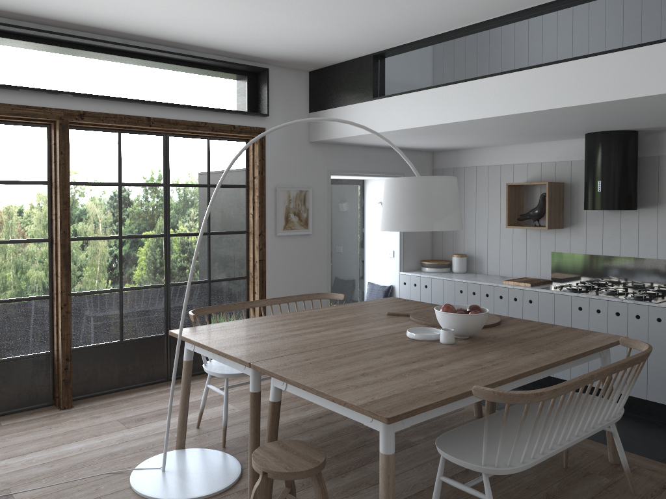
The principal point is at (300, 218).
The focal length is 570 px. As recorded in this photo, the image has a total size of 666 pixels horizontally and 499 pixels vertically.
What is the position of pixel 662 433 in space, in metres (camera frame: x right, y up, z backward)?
(2.64, -1.56, -4.18)

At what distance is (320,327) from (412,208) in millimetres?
1107

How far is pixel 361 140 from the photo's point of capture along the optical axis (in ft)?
18.2

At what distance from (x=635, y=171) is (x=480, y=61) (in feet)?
6.01

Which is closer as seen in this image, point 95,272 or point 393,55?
point 95,272

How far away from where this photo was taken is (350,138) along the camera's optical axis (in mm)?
5372

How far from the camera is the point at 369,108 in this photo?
198 inches

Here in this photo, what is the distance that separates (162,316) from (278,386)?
241cm

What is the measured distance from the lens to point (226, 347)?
3164mm

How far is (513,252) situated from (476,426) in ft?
11.9

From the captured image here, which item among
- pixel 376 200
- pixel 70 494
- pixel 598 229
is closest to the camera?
pixel 70 494

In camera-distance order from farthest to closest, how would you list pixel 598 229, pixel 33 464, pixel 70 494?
1. pixel 598 229
2. pixel 33 464
3. pixel 70 494

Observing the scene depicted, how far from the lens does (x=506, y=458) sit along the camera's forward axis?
2.44m

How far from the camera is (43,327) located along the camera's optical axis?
435 cm

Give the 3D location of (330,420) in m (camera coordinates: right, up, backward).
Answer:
(0.22, -1.43, -4.09)

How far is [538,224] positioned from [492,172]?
771 millimetres

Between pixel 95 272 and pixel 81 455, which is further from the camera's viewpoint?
pixel 95 272

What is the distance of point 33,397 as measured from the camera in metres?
4.32

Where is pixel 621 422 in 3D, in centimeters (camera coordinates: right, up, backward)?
(246, -156, -438)

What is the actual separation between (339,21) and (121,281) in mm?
2663

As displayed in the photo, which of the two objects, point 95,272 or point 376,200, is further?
point 376,200

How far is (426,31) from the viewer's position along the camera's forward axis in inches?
172

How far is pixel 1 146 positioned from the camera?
415cm
